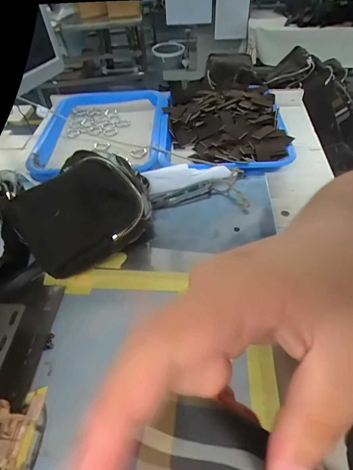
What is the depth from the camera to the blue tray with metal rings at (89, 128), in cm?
60.1
